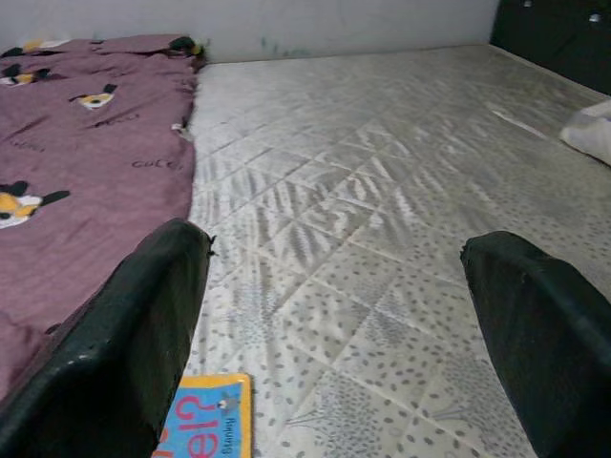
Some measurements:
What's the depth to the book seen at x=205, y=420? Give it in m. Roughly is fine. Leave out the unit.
0.38
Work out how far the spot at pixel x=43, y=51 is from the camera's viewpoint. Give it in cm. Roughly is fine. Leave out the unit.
118
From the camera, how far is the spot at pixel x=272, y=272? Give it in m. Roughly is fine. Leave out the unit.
0.55
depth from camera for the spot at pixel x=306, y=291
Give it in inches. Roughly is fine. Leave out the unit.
21
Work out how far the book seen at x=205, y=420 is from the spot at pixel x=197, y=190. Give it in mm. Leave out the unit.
438
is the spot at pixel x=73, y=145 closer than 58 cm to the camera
No
